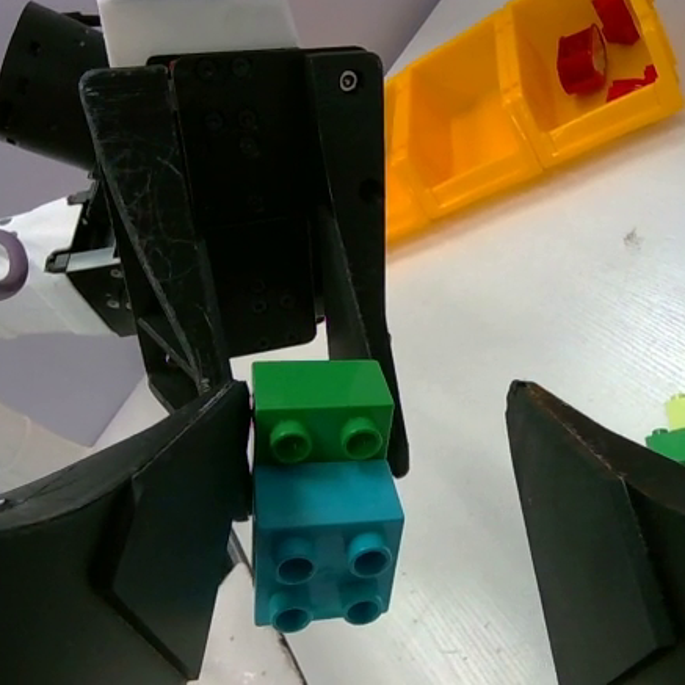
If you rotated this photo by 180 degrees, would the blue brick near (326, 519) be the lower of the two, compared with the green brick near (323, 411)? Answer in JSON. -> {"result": "no"}
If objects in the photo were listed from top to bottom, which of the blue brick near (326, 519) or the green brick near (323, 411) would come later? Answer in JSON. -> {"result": "the blue brick"}
